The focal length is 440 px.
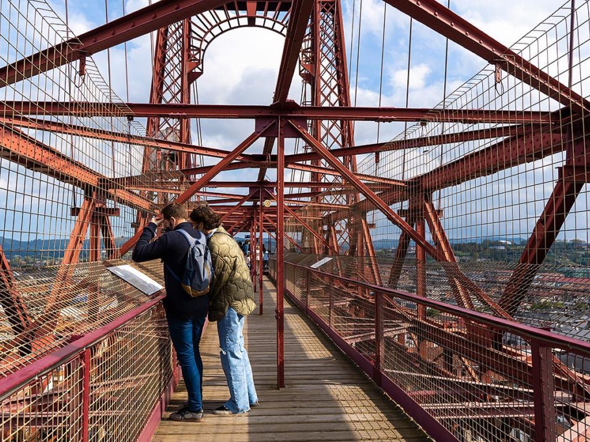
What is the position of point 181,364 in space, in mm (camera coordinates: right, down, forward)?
(-944, 1184, 3649)

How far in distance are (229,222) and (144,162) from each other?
18.8 metres

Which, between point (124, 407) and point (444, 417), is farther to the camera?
point (444, 417)

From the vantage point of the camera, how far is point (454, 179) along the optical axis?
5730mm

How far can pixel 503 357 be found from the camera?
2969 mm

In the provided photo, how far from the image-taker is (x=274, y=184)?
11.3m

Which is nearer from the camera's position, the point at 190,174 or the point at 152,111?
the point at 152,111

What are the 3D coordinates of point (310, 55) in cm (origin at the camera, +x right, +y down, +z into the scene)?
(62, -667, 1792)

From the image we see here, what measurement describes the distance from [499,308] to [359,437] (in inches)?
68.1

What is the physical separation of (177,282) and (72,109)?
163 centimetres

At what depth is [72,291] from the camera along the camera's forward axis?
3.02 meters

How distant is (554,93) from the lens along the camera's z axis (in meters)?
4.53

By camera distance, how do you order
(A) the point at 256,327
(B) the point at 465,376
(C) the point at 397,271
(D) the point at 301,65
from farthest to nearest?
(D) the point at 301,65, (A) the point at 256,327, (C) the point at 397,271, (B) the point at 465,376

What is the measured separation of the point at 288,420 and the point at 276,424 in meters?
0.14

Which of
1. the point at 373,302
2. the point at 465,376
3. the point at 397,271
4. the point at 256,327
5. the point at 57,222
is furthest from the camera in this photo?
the point at 256,327

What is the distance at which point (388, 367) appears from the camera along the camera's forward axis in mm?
4624

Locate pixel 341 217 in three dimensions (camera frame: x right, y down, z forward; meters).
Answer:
(1.21, -0.08, 11.58)

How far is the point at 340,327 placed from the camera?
23.1 ft

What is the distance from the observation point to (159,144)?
6.71m

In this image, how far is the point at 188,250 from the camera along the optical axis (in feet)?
11.5

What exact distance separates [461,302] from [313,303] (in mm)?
5151

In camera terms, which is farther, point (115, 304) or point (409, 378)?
point (409, 378)

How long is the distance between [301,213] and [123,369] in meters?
14.4
